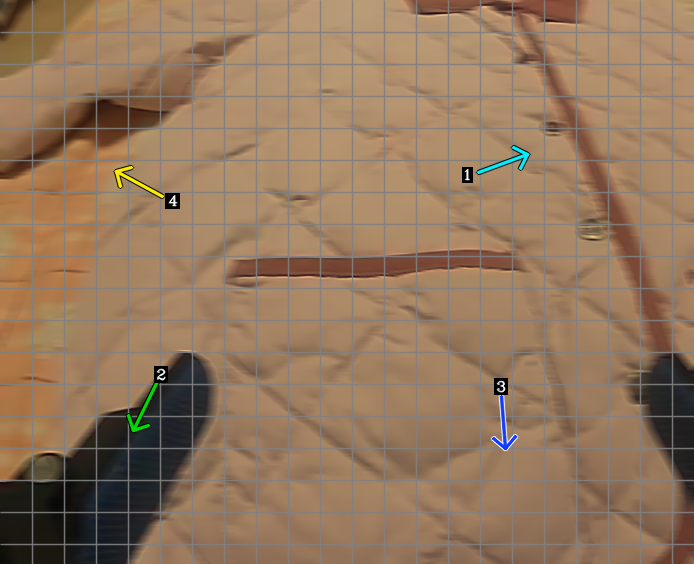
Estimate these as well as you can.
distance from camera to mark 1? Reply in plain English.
The camera sees mark 1 at a depth of 0.316 m.
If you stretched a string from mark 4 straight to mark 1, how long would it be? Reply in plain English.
Between mark 4 and mark 1, the distance is 0.292 m.
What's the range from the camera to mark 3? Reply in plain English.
Mark 3 appears at a camera distance of 0.205 m.
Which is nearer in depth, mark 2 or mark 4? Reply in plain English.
Between mark 2 and mark 4, the one closer to the camera is mark 2.
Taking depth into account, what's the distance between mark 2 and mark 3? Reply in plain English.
The Euclidean distance from mark 2 to mark 3 measures 0.163 m.
